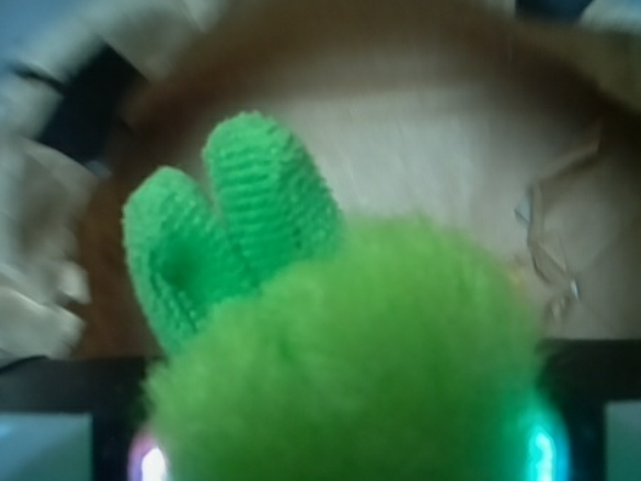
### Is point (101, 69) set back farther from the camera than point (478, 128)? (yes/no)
No

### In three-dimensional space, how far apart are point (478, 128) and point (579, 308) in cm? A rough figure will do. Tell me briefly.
The distance is about 10 cm.

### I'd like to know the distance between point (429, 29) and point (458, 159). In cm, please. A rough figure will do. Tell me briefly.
It's about 7 cm.

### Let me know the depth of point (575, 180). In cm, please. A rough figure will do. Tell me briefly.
Maybe 22 cm.

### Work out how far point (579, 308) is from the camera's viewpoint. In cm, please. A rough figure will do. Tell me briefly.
It's about 22 cm away.

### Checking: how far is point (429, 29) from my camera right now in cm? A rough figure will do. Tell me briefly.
The camera is 24 cm from point (429, 29).

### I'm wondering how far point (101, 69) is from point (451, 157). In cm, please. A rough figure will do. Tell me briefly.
roughly 16 cm

